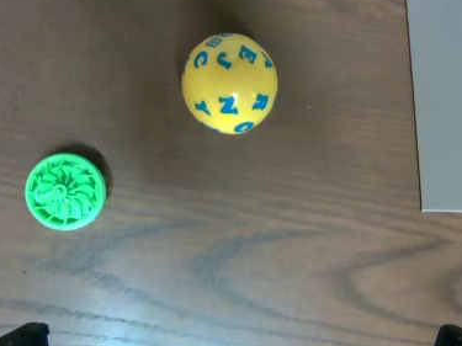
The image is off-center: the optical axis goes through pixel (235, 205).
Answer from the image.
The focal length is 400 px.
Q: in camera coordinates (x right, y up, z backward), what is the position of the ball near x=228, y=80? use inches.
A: [-0.2, 3.0, -9.7]
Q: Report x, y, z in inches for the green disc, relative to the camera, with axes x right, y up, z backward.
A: [-4.5, 0.5, -10.5]
